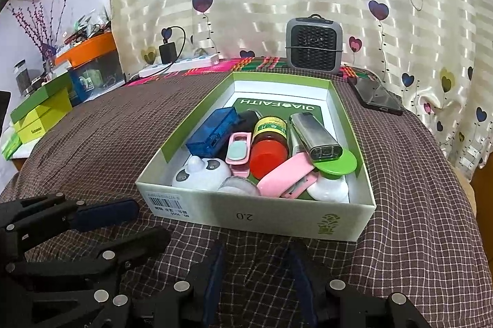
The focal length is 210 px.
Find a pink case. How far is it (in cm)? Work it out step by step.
Pixel: (287, 175)
Endpoints: (278, 166), (299, 194)
Apparent size = √((299 − 278)² + (194 − 166)²) = 35 px
True size ≈ 2.3 cm
Distance = focal length × true size / apparent size = 210 × 2.3 / 35 = 13.8 cm
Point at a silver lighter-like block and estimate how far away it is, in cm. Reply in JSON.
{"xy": [315, 138], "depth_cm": 13.4}
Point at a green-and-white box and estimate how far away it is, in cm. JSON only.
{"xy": [258, 210], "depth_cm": 11.5}
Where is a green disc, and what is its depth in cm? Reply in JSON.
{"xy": [337, 164], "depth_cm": 12.8}
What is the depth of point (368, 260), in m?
0.112
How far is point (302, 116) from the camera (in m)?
0.170
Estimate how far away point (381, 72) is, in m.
0.450
